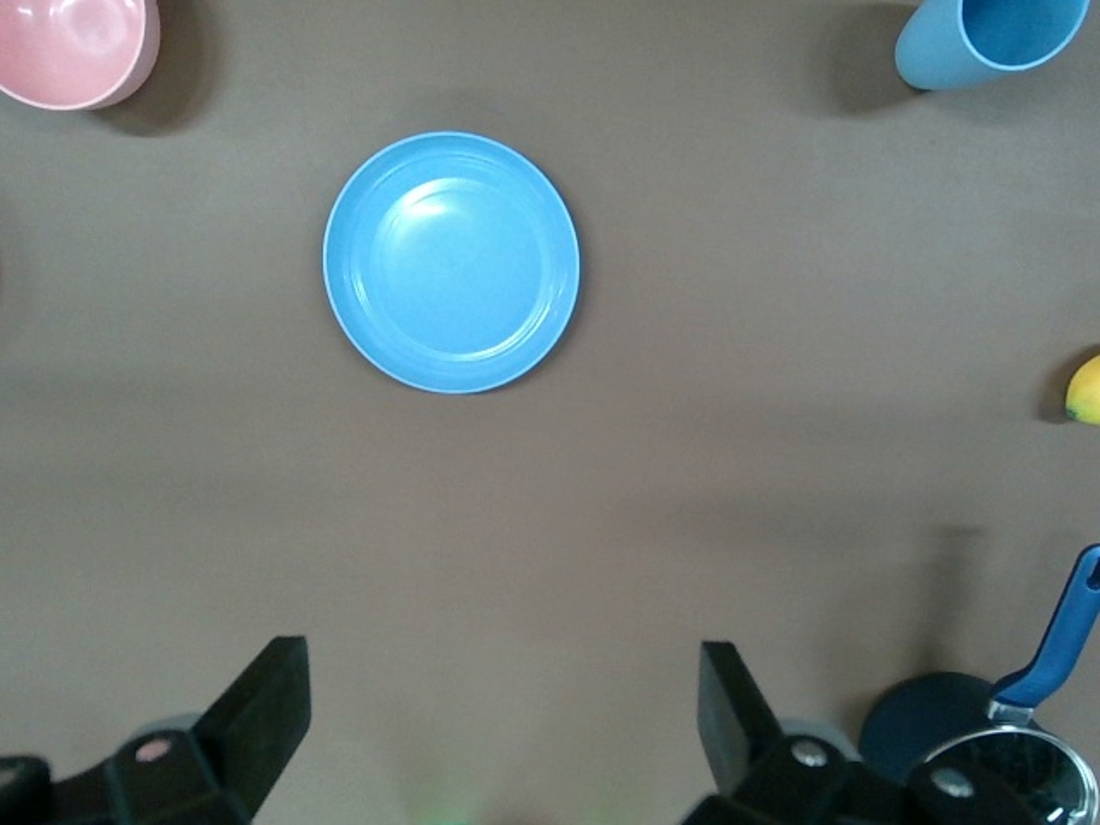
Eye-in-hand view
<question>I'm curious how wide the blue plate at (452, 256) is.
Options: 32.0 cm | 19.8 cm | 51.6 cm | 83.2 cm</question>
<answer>19.8 cm</answer>
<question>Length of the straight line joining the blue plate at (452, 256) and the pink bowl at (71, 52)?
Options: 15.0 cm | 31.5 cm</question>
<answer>31.5 cm</answer>
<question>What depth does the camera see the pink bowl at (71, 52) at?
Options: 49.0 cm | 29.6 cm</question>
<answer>49.0 cm</answer>
